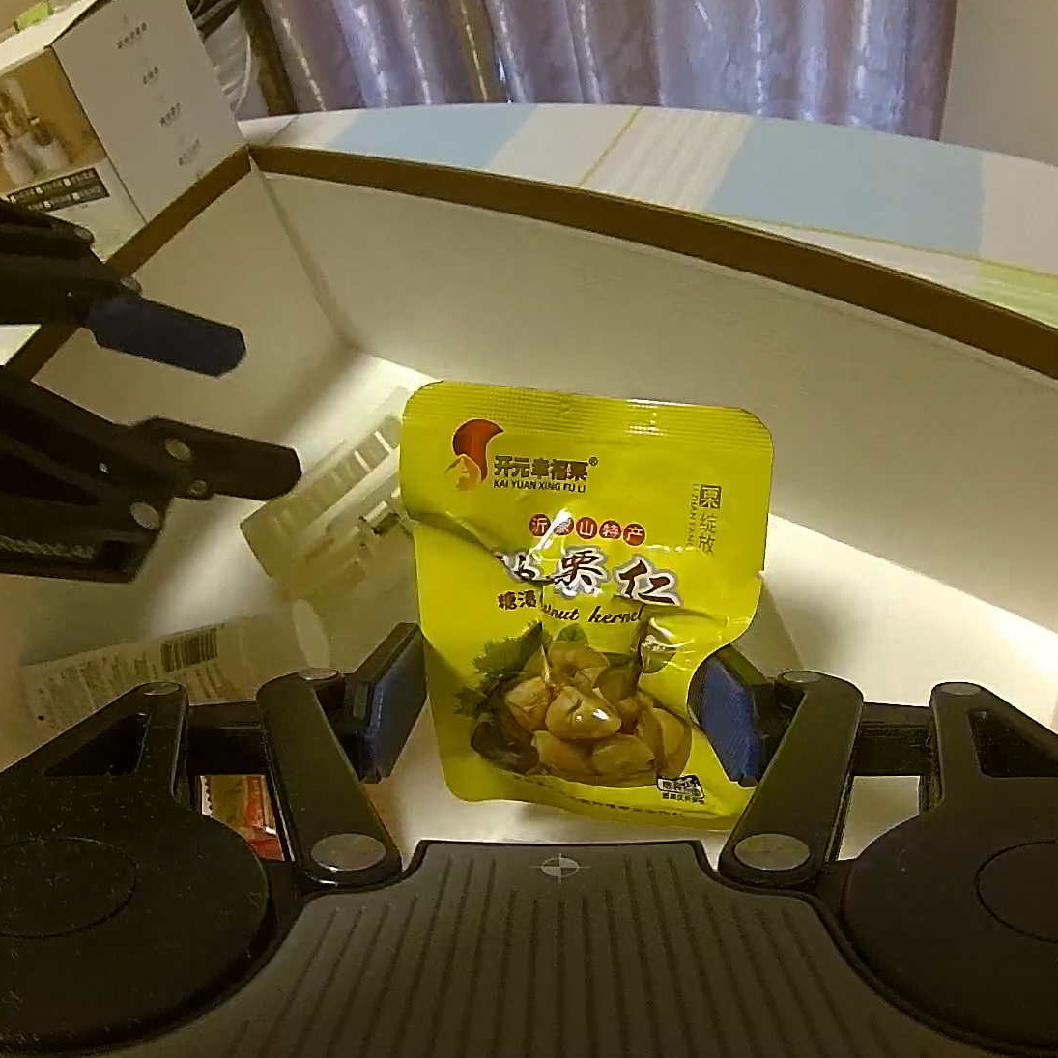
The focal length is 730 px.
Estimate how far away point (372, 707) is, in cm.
10.1
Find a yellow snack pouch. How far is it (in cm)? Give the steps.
Position in the image: (589, 541)
Edge pixels: (418, 592), (751, 617)
Span in pixels = √((751 - 418)² + (617 - 592)²) = 334 px
Real span ≈ 6.6 cm
Depth = focal length × real span / span in pixels = 730 × 6.6 / 334 = 14.4 cm
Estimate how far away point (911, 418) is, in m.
0.17
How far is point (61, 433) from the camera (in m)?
0.13
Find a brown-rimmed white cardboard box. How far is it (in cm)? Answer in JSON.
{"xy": [1003, 505], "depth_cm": 17.1}
